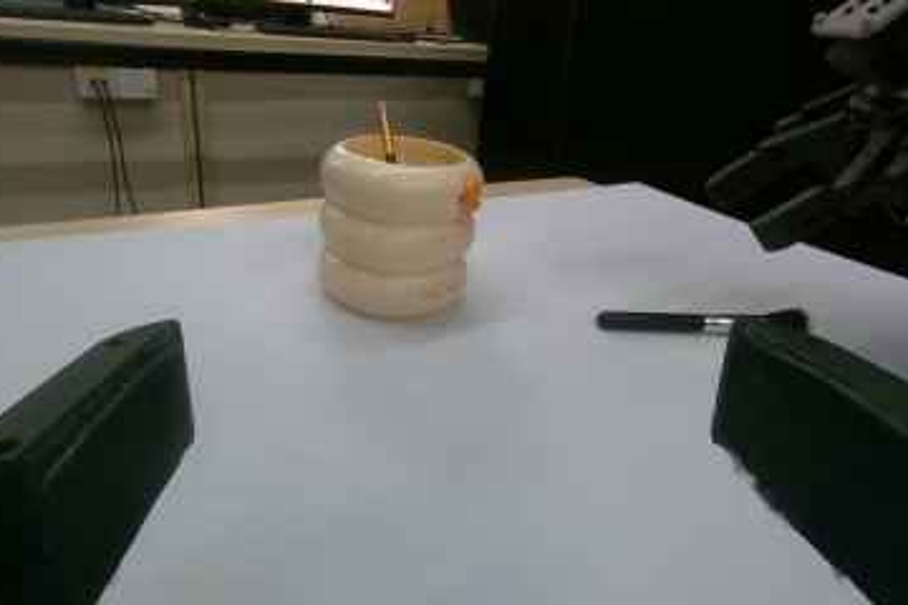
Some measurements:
[INFO] estimated width of the holder: 0.10 m
[INFO] the brush depth value: 0.37 m
